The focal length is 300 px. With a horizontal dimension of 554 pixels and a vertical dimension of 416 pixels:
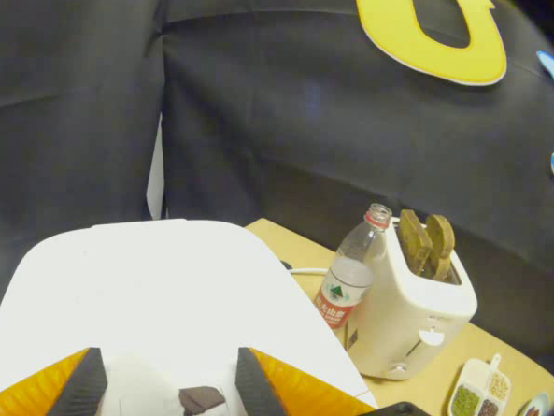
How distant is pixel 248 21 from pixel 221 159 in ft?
1.103

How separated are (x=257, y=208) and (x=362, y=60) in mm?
391

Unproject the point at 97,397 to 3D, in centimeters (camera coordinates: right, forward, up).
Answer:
(-7.5, 9.3, -10.2)

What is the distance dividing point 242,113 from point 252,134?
1.98 inches

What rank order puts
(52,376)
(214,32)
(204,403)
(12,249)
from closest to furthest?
(52,376)
(204,403)
(12,249)
(214,32)

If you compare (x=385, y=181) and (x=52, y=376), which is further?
(x=385, y=181)

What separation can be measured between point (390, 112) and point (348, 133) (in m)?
0.084

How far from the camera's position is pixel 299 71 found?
0.474 m

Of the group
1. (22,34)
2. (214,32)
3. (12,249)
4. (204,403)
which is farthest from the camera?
(214,32)

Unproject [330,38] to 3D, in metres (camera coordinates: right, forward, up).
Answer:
(0.118, 0.424, 0.314)

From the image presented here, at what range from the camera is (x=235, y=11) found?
1.541ft

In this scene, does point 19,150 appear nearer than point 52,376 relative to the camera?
No

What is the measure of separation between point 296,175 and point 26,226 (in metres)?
0.536

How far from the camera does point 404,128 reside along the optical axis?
0.428 meters

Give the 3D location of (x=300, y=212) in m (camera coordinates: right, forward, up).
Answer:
(0.045, 0.574, -0.009)

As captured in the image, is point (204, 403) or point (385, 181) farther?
point (385, 181)

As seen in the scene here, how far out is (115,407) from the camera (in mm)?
100

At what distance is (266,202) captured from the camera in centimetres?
60.5

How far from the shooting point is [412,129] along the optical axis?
421 mm

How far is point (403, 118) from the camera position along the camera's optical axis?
0.423m

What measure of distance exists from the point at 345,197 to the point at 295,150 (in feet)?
0.421

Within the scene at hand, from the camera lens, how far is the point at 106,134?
49.2 cm

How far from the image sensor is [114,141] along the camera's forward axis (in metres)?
0.509
